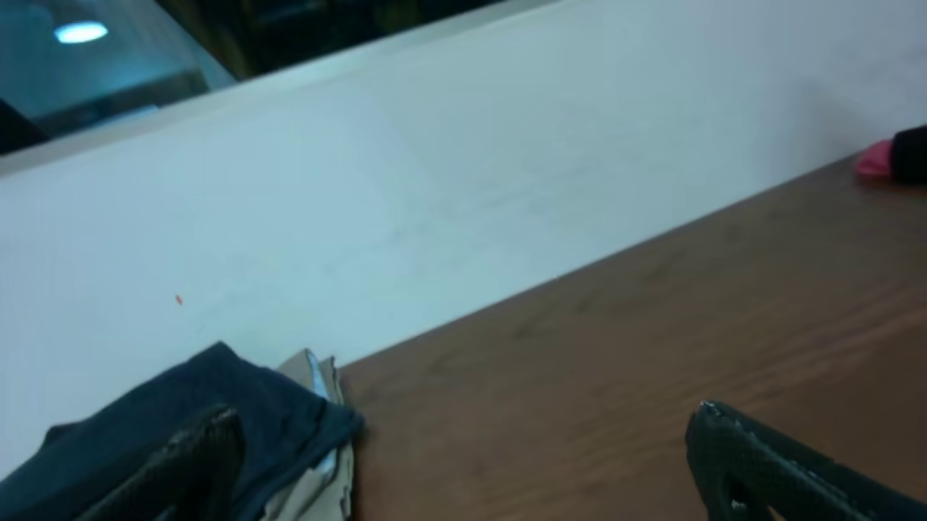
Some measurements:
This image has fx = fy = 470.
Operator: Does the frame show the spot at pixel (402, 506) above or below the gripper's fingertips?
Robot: below
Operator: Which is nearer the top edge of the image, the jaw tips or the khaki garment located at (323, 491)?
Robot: the jaw tips
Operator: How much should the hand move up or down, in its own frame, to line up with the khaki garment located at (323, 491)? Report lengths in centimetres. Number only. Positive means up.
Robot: -27
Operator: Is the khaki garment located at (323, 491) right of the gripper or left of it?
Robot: left
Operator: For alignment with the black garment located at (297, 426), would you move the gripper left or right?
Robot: left
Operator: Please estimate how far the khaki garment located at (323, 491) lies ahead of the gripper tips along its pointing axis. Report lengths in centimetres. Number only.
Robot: 19
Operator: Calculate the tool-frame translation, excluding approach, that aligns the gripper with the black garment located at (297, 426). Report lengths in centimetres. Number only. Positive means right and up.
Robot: (-16, -26)
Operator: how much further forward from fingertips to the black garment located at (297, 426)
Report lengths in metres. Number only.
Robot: 0.26
